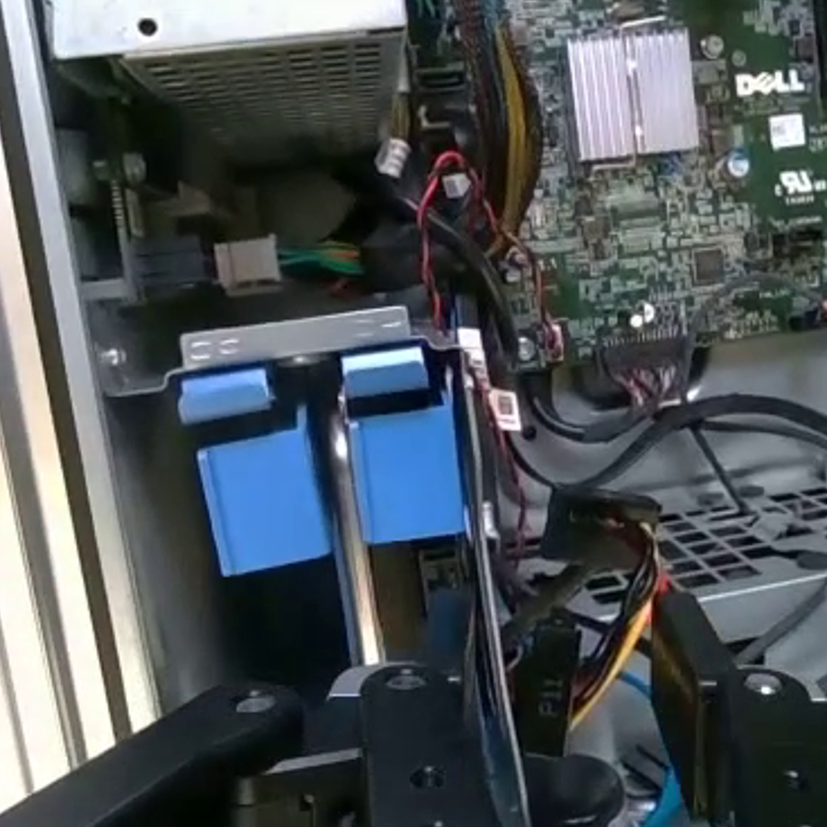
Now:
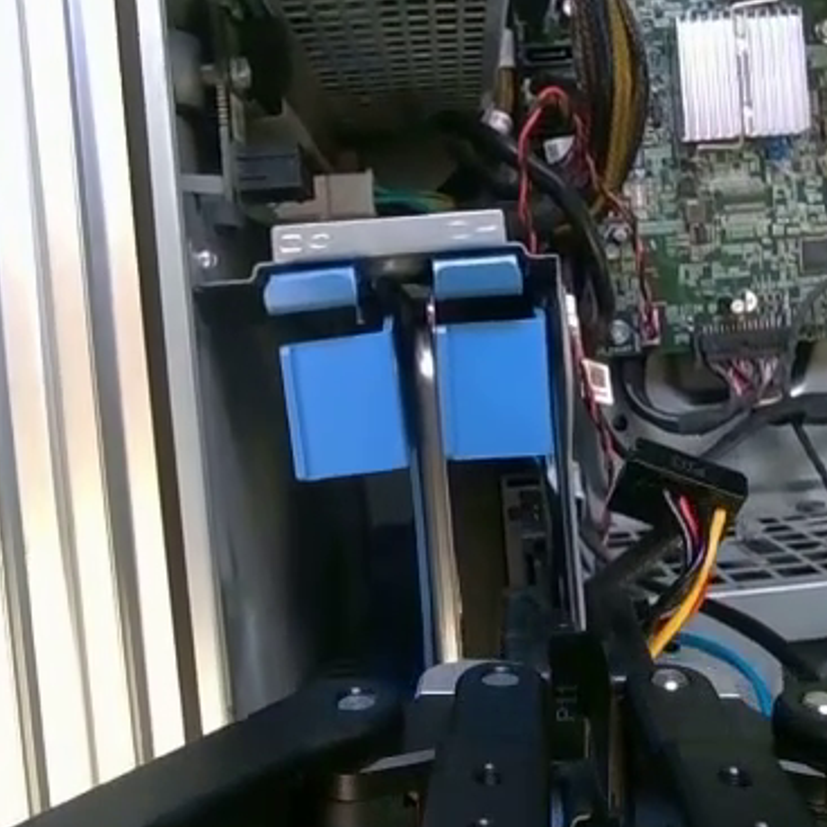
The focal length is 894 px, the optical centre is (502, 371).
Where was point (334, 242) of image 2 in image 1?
[244, 346]
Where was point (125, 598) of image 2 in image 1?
[50, 633]
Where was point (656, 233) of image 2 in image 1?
[556, 251]
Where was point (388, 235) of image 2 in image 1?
[297, 334]
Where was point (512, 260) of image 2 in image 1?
[417, 354]
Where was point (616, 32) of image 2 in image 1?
[508, 81]
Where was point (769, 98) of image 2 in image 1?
[659, 116]
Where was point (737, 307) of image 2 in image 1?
[636, 320]
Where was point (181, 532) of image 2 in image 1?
[113, 639]
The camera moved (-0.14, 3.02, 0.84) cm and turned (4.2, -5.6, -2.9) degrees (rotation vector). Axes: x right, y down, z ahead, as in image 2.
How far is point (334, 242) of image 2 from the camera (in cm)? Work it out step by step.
Same point in image 1: (244, 346)
Lens distortion: small
Without the rotation = (244, 346) rotated by (-4.2, 5.6, 2.9) degrees = (336, 401)
Disparity in y = 401 − 242 = 159 px
Pixels from centre = 401 − 371 = 30 px
Depth = (focal length × move down − pixels from centre × move ahead) ÷ disparity = (894 × 3.02 − 30 × 0.84) ÷ 159 = (2699.88 − 25.2) ÷ 159 = 2674.68 ÷ 159 = 16.8 cm
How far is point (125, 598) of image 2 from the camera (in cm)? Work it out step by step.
Same point in image 1: (50, 633)
Lens distortion: small
Without the rotation = (50, 633) rotated by (-4.2, 5.6, 2.9) degrees = (132, 672)
Disparity in y = 672 − 598 = 74 px
Pixels from centre = 672 − 371 = 301 px
Depth = (focal length × move down − pixels from centre × move ahead) ÷ disparity = (894 × 3.02 − 301 × 0.84) ÷ 74 = (2699.88 − 252.84) ÷ 74 = 2447.04 ÷ 74 = 33.1 cm
